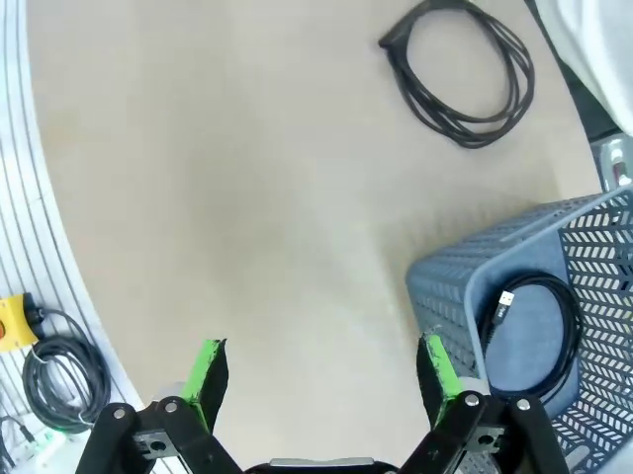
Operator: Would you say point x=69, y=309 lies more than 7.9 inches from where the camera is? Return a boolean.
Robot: True
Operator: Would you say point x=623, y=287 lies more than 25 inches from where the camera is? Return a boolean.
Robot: False
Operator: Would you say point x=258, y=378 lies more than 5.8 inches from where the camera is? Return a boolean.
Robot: True
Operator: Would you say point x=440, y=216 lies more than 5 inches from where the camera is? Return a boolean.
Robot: True
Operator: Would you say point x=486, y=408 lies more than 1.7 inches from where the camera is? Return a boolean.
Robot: True
